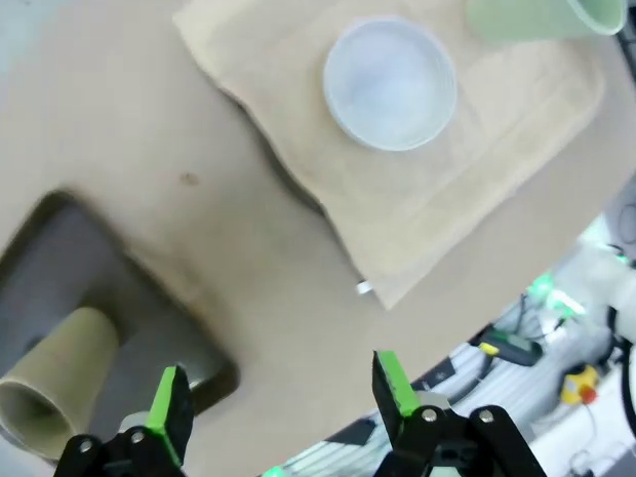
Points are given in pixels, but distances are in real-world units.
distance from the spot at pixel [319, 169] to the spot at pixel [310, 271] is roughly 10.9 cm
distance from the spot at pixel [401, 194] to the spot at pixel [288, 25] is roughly 19.5 cm
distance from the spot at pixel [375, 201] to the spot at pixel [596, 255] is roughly 49.4 cm
